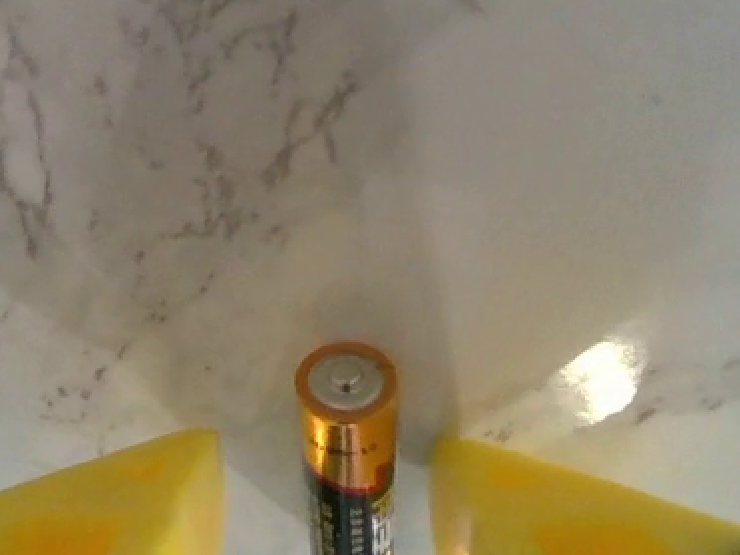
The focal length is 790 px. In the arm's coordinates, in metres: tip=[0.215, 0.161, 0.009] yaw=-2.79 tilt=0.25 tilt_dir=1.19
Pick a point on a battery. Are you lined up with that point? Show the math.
Battery: pixel (347, 382)
Where the gripper would land: (330, 471)
Error right in the picture ~ 0.002 m
Error up in the picture ~ 0.020 m
Picture right, in the arm's axes = (cos(yaw), sin(yaw)) = (cos(-2.79), sin(-2.79)) = (-0.939, -0.344)
Picture up, in the arm's axes = (-sin(yaw), cos(yaw)) = (0.344, -0.939)
Move = error right * picture right + error up * picture up = 0.002 * (-0.939, -0.344) + 0.020 * (0.344, -0.939) = (0.005, -0.019) m
Target = tip + move = (0.215, 0.161) + (0.005, -0.019) = (0.220, 0.142) m
Length of the move = sqrt(0.005**2 + (-0.019)**2) = 0.01965 m
Lined up (within 0.02 m)? 0.01965 < 0.02, so yes
